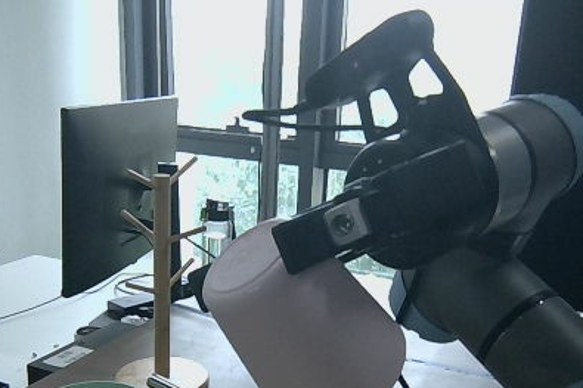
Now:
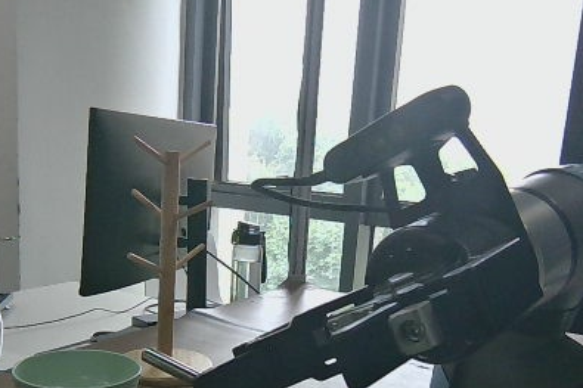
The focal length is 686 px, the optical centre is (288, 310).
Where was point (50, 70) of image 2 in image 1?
out of view
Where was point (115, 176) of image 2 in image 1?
[90, 173]
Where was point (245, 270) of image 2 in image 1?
[216, 248]
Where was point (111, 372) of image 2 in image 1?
out of view
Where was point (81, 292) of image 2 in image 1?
[64, 295]
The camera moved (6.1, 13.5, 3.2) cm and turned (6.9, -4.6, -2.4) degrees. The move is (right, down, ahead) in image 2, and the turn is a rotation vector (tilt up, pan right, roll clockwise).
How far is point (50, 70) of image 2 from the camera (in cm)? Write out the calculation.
In image 1: out of view, so can't triangulate
Depth ~ 249.7 cm
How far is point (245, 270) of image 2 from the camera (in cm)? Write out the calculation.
In image 1: (216, 248)
Lens distortion: small
With the camera's turn undone = (216, 248) rotated by (-6.9, 4.6, 2.4) degrees = (272, 329)
Parallax in y = 329 - 270 = 59 px
Pixels from centre = 329 - 310 = 19 px
Depth = (focal length * move down - pixels from centre * move ahead) / parallax = (686 * 13.5 - 19 * 3.2) / 59 = (9261 - 60.8) / 59 = 9200.2 / 59 = 155.9 cm
